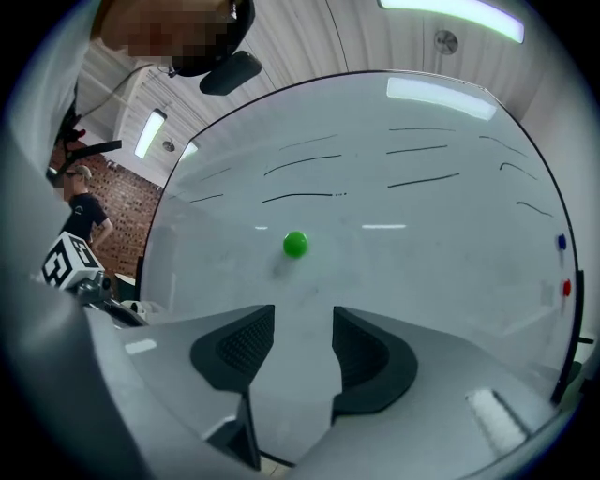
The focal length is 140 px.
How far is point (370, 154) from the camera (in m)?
0.154
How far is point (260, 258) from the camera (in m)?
0.165
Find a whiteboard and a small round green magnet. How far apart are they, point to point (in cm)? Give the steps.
Whiteboard: pixel (423, 252), depth ~ 10.6 cm
Small round green magnet: pixel (294, 245), depth ~ 14.0 cm
Offset in the image plane ~ 11.8 cm
Depth offset = 14.0 - 10.6 = 3.4 cm
Straight-line distance = sqrt(offset in the image plane**2 + depth offset**2) = sqrt(11.8**2 + 3.4**2) = 12.3 cm
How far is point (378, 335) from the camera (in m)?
0.058
